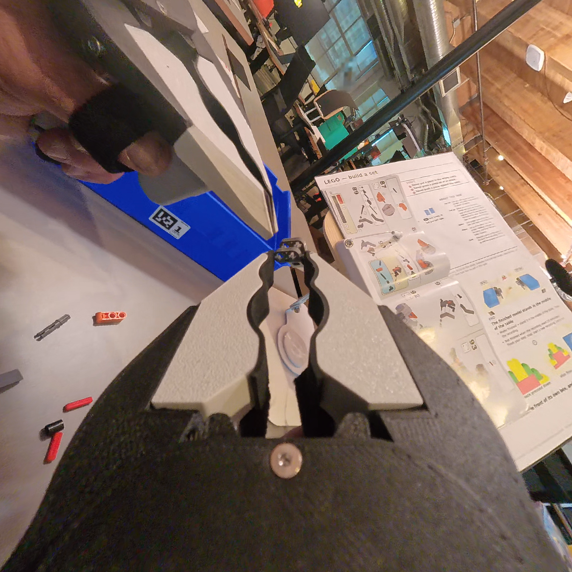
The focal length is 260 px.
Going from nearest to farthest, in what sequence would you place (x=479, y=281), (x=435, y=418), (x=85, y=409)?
(x=435, y=418) → (x=85, y=409) → (x=479, y=281)

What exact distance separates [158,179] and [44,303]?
0.162 m

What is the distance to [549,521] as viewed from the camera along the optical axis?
239mm

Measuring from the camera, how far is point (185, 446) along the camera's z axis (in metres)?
0.052

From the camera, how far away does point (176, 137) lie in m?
0.111

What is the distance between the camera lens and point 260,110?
1.094m

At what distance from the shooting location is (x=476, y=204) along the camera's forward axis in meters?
0.430

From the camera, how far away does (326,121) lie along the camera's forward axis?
113.98 inches

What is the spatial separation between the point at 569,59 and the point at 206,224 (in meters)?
4.669

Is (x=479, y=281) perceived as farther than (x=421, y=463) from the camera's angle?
Yes

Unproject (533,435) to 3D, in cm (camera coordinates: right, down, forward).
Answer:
(28.7, 17.3, 30.8)

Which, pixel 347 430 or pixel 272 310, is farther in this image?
pixel 272 310

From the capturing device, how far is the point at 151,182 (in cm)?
14.1

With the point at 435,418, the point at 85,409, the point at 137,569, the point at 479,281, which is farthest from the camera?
the point at 479,281

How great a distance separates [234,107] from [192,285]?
0.237 m

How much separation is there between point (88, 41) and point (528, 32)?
518.1 cm

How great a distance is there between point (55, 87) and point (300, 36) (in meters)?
6.501

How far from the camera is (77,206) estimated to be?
0.270 metres

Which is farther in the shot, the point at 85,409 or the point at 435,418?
the point at 85,409

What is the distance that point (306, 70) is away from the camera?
2.095 meters

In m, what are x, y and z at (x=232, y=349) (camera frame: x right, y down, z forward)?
(-0.016, 0.018, 0.077)

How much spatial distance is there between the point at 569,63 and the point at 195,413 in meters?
4.775

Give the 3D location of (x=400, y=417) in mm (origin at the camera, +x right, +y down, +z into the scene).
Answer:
(26, 30, 61)
